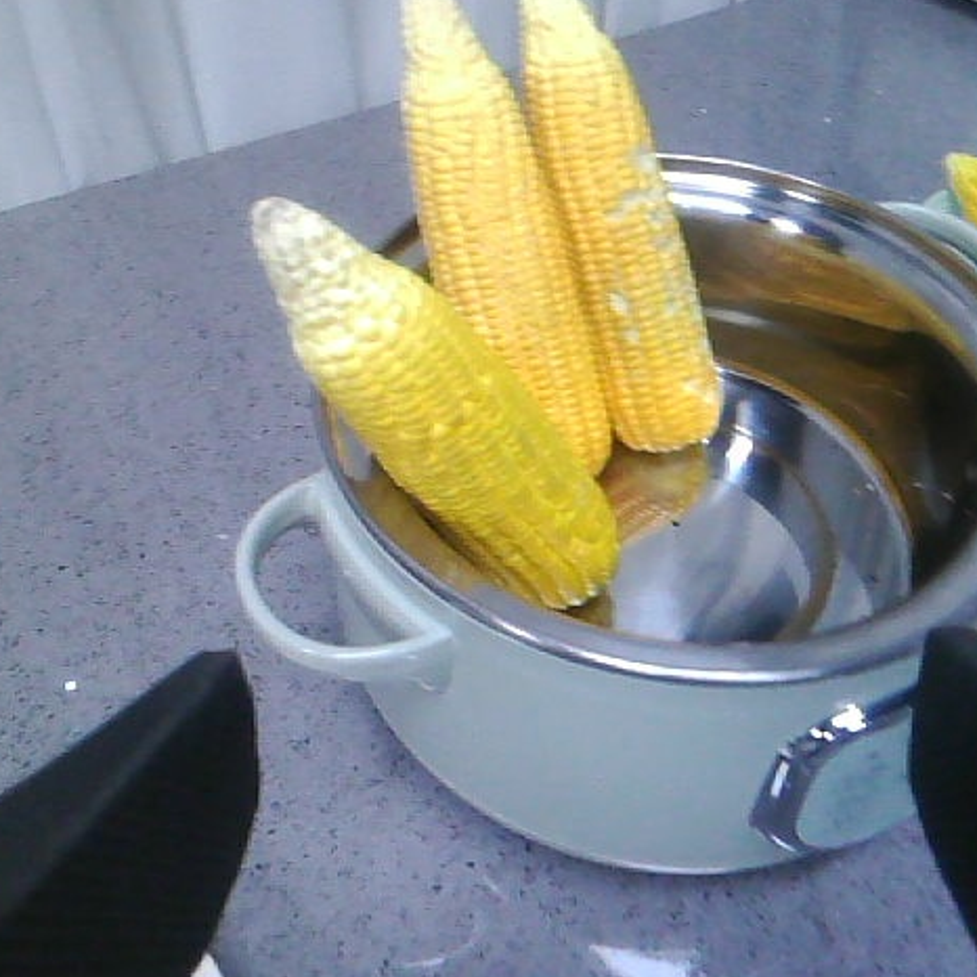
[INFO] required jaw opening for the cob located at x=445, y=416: 4.2 cm
